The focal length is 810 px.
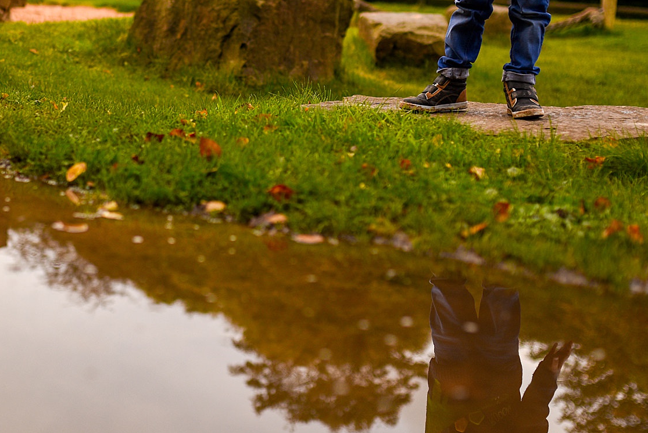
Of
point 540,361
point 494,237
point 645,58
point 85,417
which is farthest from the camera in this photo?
point 645,58

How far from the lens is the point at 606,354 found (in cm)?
228

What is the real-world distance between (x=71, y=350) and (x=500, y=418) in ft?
3.54

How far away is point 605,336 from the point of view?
7.83 feet

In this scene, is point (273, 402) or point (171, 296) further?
point (171, 296)

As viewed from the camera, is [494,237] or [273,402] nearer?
[273,402]

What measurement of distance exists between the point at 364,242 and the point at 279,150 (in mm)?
939

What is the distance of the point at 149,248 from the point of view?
2.77 meters

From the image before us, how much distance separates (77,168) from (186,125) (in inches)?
32.6

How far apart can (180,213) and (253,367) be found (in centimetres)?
127

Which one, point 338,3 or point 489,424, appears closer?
point 489,424

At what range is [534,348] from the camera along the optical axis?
2.29m

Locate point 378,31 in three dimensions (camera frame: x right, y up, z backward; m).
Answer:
(0.64, 2.23, -9.85)

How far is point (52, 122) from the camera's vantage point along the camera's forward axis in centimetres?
416

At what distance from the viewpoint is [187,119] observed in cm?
431

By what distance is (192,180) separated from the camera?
3343 millimetres

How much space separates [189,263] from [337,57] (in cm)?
539

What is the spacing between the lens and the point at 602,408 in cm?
203

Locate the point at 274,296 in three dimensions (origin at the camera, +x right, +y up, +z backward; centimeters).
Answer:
(-15, -24, -245)

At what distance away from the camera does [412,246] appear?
9.69ft

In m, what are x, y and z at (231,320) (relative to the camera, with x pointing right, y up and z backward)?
(-0.26, -0.30, -2.29)

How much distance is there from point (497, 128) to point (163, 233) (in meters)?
2.15

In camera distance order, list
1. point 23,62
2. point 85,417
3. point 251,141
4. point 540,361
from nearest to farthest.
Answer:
point 85,417
point 540,361
point 251,141
point 23,62
